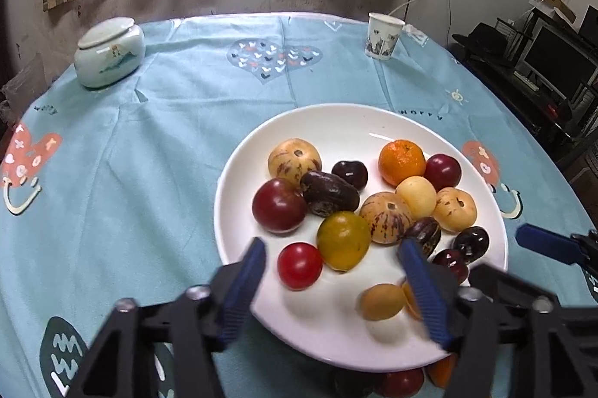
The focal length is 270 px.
### quick check: the pale ceramic jar or the red tomato at column 301, row 264 closer to cam?
A. the pale ceramic jar
B. the red tomato
B

### Width of the dark fruit at column 279, row 207 please.
A. 2.1 centimeters
B. 7.1 centimeters
C. 3.8 centimeters
D. 1.1 centimeters
C

### Could you check which is nearer to the camera, the paper cup or the white plate?
A. the white plate
B. the paper cup
A

